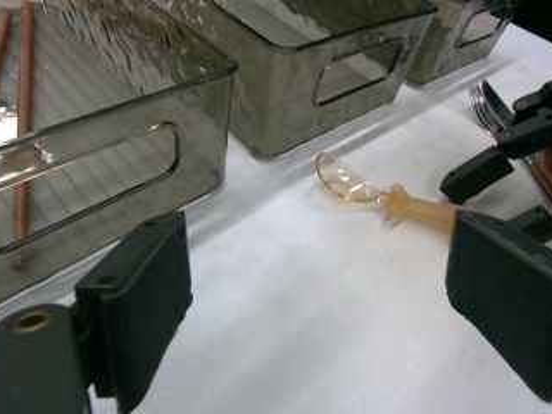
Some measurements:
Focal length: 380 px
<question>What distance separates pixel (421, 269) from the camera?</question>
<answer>20.5cm</answer>
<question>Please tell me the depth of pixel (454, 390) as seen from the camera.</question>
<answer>16.4cm</answer>
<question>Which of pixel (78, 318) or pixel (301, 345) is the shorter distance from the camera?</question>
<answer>pixel (78, 318)</answer>
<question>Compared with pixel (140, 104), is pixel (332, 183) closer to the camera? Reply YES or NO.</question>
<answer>NO</answer>
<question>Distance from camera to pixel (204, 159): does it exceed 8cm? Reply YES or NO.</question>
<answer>YES</answer>
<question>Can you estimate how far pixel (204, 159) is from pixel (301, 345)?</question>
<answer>10.1cm</answer>
